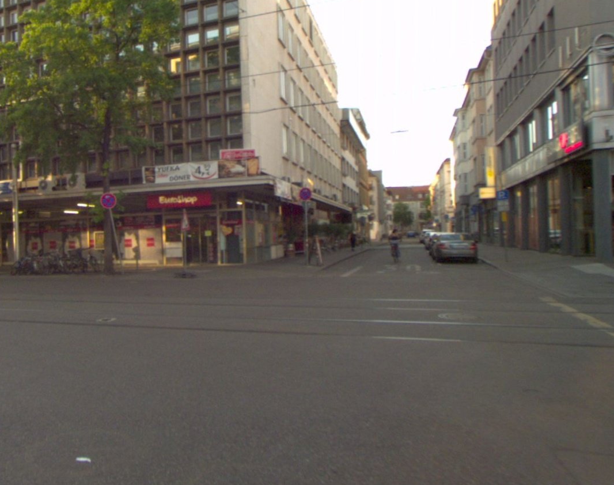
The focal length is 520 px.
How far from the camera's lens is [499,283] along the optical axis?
17560 millimetres

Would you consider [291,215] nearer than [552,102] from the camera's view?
No

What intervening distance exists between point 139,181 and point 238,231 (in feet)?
17.3

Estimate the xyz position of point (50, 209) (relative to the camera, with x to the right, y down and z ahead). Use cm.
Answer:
(-1554, -203, 2905)

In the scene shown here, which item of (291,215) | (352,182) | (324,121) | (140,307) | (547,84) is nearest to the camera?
(140,307)

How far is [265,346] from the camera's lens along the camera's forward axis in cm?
802

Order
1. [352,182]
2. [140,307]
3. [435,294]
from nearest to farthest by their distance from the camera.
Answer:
[140,307]
[435,294]
[352,182]

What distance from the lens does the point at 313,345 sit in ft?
26.8

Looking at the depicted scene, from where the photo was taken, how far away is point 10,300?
1356 centimetres

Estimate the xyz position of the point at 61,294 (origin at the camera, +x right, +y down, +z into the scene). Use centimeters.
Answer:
(-762, 163, 1497)

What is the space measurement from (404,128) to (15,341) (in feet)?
119

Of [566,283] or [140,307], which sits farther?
[566,283]

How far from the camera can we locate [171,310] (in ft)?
38.4

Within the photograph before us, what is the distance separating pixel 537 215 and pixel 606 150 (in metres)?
11.9

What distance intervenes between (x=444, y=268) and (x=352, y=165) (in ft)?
131

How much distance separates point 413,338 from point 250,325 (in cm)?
290

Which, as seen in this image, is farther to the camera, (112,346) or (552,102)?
(552,102)

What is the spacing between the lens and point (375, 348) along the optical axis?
8120mm

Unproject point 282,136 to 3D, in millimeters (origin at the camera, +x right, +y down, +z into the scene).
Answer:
(-1547, -5614, 28151)

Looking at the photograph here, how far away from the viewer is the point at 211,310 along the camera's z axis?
11902 millimetres

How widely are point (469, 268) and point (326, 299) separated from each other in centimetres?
1264

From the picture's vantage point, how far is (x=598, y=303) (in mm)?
12618

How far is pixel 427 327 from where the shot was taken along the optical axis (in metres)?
9.89
